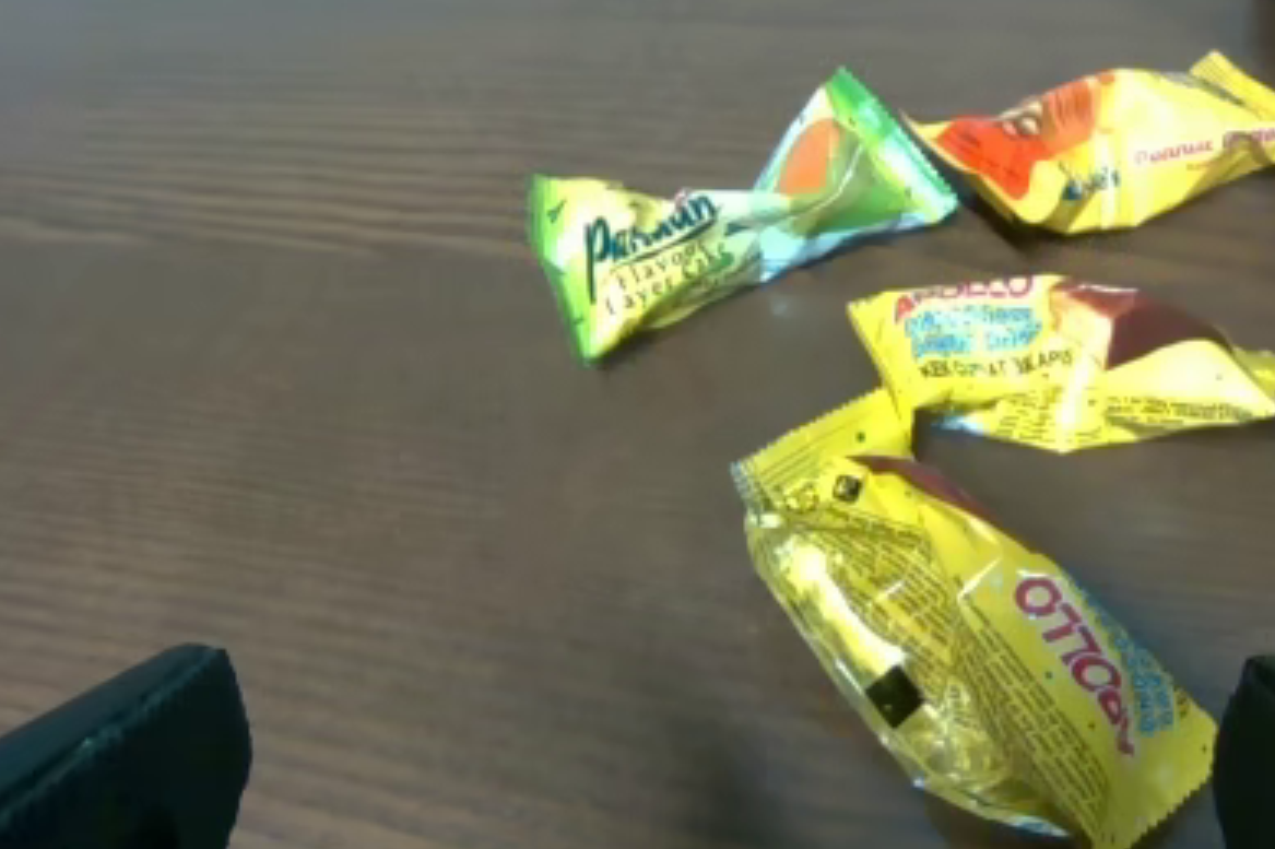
From which side of the photo should a sideways-moving cover start so that the green packet located at (644, 254) stays visible longer than the yellow Apollo cake packet located at (1030, 712), right or left?
A) left
B) right
Answer: B
Moving from the yellow Apollo cake packet located at (1030, 712) to the green packet located at (644, 254), does the horizontal pixel coordinate increase?
A) no
B) yes
Answer: A
If an editor dragged the two together until they overlapped, respecting occlusion by depth, which of the green packet located at (644, 254) or the yellow Apollo cake packet located at (1030, 712) would stay fully visible?
A) the green packet
B) the yellow Apollo cake packet
Answer: B
